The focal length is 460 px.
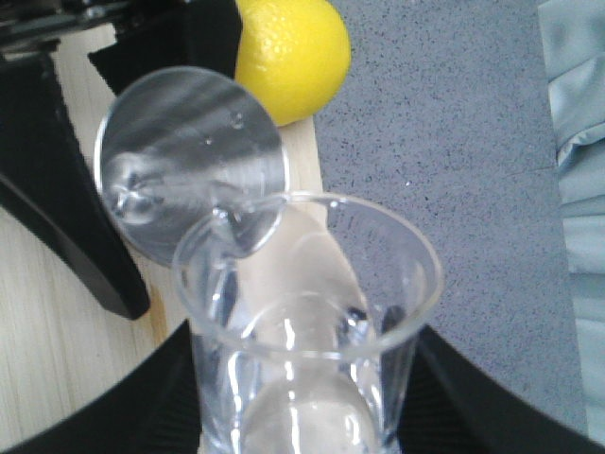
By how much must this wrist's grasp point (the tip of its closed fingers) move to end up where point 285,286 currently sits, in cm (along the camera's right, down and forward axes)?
(-0.5, -1.7, -1.6)

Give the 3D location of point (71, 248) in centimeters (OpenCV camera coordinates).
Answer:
(-5.3, 0.7, 10.6)

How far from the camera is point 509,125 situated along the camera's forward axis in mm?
439

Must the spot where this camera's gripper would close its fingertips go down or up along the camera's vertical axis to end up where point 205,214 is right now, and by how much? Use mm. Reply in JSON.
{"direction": "up", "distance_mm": 33}

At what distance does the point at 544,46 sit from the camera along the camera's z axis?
481 mm

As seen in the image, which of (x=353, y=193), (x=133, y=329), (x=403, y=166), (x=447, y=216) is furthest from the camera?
(x=447, y=216)

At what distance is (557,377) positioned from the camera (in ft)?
1.553

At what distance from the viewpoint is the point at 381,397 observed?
3.35 inches

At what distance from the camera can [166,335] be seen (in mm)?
228

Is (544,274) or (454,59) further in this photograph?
(544,274)

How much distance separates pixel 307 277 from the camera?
102mm

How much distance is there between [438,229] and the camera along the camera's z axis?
0.376 m

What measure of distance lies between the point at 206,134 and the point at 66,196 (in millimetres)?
36

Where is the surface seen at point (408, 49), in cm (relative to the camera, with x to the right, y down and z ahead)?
(8.0, -13.1, 36.4)

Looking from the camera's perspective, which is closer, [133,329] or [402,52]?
[133,329]

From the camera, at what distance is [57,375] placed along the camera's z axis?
20.0cm

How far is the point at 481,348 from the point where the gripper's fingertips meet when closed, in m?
0.333

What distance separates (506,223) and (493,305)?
0.076m

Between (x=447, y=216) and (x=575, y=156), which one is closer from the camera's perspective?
(x=447, y=216)

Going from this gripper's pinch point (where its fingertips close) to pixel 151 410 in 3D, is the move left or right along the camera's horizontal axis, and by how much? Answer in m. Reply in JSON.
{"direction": "left", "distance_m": 0.024}

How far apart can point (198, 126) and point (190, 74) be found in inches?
0.63

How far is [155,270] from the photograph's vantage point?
0.746ft

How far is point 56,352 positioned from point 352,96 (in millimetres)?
236

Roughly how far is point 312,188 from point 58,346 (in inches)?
6.07

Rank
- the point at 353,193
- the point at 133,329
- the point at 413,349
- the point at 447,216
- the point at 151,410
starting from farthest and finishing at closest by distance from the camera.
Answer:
the point at 447,216
the point at 353,193
the point at 133,329
the point at 413,349
the point at 151,410

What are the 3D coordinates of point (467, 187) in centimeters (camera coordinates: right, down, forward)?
(13.9, -2.5, 40.0)

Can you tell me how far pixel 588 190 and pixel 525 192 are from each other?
70 millimetres
